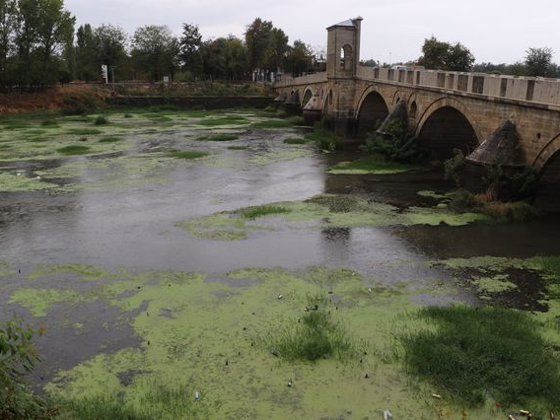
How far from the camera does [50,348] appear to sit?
31.4 ft

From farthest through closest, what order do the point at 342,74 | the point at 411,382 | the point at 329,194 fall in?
the point at 342,74
the point at 329,194
the point at 411,382

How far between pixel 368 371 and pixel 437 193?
46.8 ft

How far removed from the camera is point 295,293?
467 inches

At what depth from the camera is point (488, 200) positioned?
18.8m

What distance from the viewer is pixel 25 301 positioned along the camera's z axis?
1147cm

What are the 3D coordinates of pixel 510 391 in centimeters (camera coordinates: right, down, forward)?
(336, 265, 806)

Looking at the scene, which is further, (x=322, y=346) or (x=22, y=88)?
(x=22, y=88)

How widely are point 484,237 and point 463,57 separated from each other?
49.8m

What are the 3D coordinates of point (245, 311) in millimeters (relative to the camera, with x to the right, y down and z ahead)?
(-676, 2009, 11001)

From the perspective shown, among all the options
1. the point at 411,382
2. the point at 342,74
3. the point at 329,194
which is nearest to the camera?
the point at 411,382

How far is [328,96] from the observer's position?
4327 centimetres

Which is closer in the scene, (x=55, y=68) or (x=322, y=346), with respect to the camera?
(x=322, y=346)

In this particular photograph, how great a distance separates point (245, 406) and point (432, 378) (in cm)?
291

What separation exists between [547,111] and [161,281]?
1282cm

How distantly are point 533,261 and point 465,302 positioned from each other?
361cm

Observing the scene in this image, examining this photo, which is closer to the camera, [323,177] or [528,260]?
[528,260]

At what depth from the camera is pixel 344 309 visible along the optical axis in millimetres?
11045

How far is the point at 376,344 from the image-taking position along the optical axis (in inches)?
379

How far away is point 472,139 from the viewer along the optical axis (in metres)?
29.3

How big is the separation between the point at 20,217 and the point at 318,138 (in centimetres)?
2350

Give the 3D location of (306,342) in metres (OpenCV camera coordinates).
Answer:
(0.45, 2.27, 9.48)

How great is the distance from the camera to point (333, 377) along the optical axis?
8647 mm
